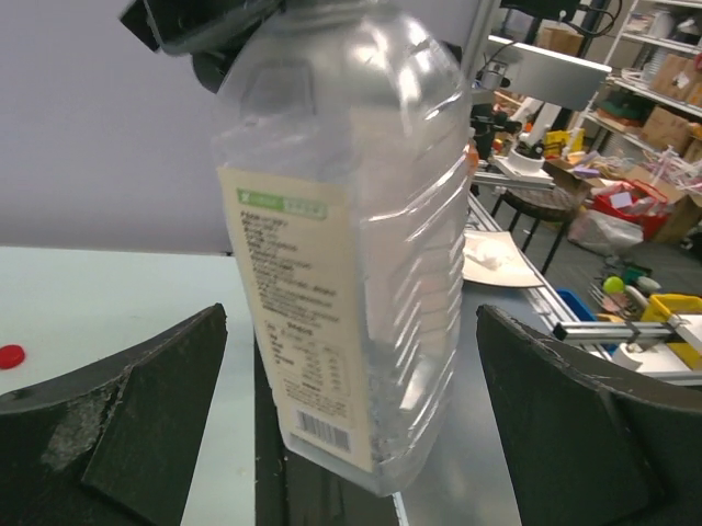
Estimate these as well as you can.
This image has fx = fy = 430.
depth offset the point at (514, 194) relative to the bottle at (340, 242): 1.605 metres.
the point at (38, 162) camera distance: 0.700 metres.
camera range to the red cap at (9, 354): 0.529 metres.
